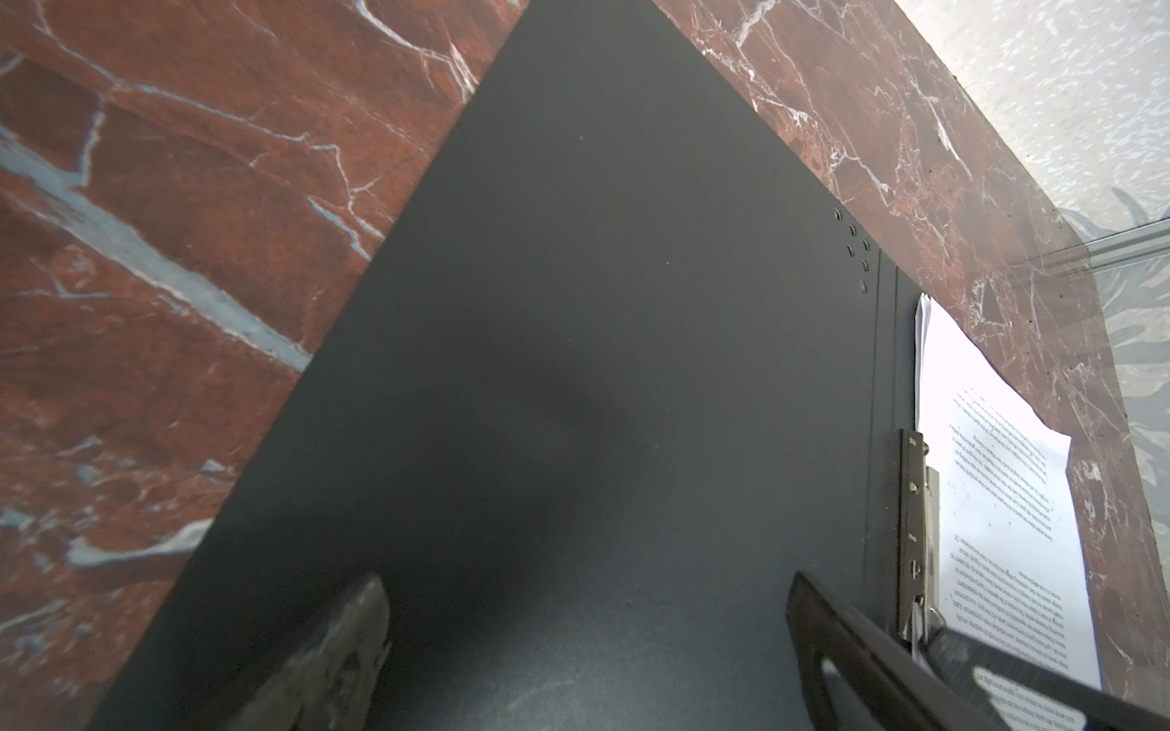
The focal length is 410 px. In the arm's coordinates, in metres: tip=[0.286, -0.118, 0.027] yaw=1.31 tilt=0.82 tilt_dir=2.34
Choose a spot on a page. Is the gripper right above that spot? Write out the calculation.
Page: at (1013, 592)
Spot straight below the gripper: (536, 573)
Gap right in the picture ≈ 0.318 m
Gap up in the picture ≈ -0.049 m
Picture right, in the arm's axes = (cos(yaw), sin(yaw)) = (cos(1.31), sin(1.31)) = (0.258, 0.966)
Picture up, in the arm's axes = (-sin(yaw), cos(yaw)) = (-0.966, 0.258)
Move = gap right × picture right + gap up × picture up = 0.318 × (0.258, 0.966) + (-0.049) × (-0.966, 0.258) = (0.129, 0.295) m
Goal = tip + move = (0.286, -0.118) + (0.129, 0.295) = (0.415, 0.177) m
Distance to move = √(0.129² + 0.295²) = 0.322 m
Lined up (within 0.02 m)? 0.322 ≥ 0.02, so no
